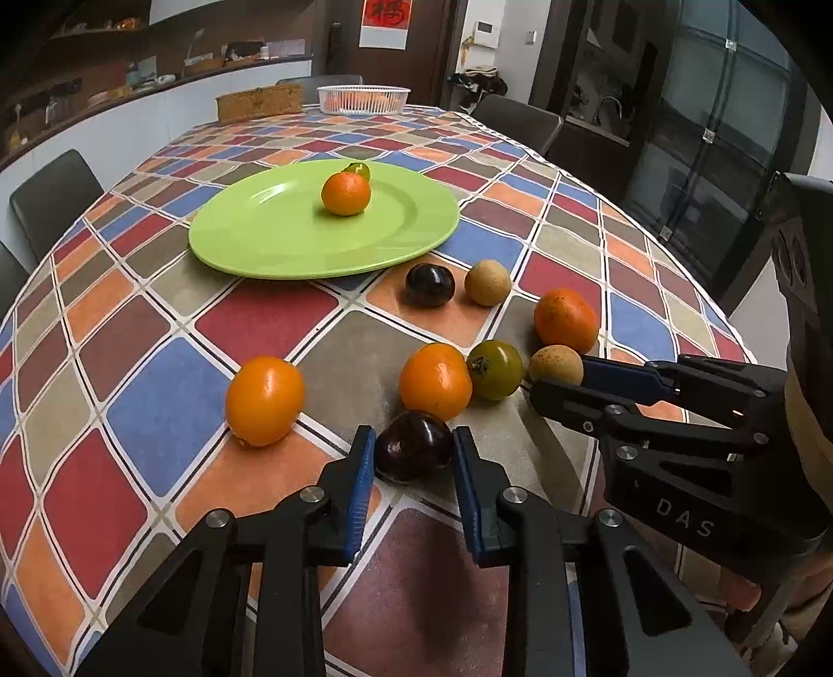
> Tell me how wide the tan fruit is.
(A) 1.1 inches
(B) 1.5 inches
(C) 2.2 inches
A
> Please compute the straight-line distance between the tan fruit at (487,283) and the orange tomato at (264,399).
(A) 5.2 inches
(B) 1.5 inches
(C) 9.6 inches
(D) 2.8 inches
A
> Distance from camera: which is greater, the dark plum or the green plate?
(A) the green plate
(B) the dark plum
A
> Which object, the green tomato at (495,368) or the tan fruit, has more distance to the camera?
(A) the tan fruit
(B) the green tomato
A
